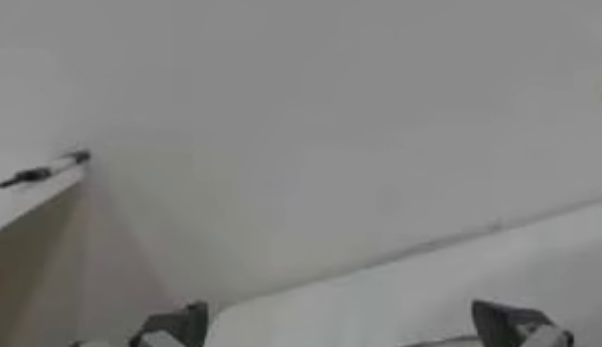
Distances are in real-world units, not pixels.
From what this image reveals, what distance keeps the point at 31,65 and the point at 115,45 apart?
0.332 ft

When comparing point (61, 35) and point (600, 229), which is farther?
point (61, 35)

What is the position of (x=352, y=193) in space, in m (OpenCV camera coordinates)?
(0.056, 0.022, 0.721)

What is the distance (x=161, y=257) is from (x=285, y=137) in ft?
0.679

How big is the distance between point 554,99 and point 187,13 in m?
0.391

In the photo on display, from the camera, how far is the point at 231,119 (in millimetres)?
715

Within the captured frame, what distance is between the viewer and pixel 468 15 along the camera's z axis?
658mm

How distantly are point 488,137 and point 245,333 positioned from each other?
1.056ft

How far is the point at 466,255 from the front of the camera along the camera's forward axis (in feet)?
2.199

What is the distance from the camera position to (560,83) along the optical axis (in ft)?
2.185

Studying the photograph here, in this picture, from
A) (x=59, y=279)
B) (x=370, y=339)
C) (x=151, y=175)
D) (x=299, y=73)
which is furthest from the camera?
(x=59, y=279)

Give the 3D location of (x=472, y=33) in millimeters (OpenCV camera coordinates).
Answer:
(174, -142, 662)

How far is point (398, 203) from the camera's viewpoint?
2.360 ft

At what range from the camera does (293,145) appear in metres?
0.715

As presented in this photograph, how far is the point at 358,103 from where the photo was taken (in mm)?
694

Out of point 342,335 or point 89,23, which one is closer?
point 342,335

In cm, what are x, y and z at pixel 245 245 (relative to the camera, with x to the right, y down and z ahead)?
(-6.3, 8.2, 75.3)

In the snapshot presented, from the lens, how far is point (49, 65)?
0.722m

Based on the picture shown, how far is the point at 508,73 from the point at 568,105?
71 mm

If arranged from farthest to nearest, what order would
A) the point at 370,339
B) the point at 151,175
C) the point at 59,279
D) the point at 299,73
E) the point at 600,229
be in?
the point at 59,279 > the point at 151,175 > the point at 299,73 > the point at 600,229 > the point at 370,339

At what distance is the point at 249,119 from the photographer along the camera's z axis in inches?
28.05

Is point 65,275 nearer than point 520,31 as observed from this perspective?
No

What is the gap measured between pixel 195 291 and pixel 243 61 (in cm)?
27.5
